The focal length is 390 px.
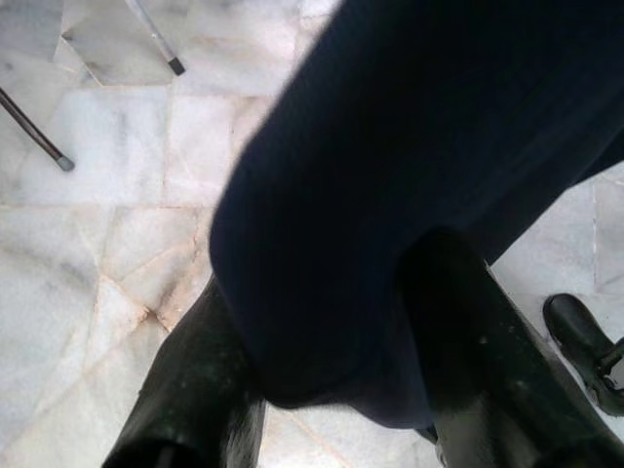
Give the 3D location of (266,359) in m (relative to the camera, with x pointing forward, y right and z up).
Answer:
(0.068, -0.008, -0.022)

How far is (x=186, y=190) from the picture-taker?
794 millimetres

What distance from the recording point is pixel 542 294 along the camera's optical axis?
675 millimetres

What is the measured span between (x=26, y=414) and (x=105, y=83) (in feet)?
2.33

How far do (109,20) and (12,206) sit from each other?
0.50m

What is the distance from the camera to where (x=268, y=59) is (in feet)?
2.81

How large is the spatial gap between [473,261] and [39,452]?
2.937ft

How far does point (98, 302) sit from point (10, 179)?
0.38 metres

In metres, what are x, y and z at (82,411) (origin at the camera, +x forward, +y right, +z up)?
(0.702, -0.419, -0.320)

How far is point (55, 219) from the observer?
81.3 cm

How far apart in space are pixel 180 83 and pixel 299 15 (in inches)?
12.24

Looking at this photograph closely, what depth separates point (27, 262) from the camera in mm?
794

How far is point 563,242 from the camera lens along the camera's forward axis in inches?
27.09

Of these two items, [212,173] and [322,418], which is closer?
[322,418]

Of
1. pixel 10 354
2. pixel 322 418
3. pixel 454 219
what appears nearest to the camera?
pixel 454 219

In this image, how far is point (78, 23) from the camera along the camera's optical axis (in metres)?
0.95

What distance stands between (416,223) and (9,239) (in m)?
0.99

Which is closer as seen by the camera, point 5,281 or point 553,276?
point 553,276

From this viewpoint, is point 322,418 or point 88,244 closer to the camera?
point 322,418

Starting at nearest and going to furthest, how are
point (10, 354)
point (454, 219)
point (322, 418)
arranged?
point (454, 219), point (322, 418), point (10, 354)

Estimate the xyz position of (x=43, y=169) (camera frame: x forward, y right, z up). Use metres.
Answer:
(0.852, -0.596, 0.148)

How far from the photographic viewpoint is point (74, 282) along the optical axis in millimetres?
769

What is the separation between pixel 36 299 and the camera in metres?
0.77
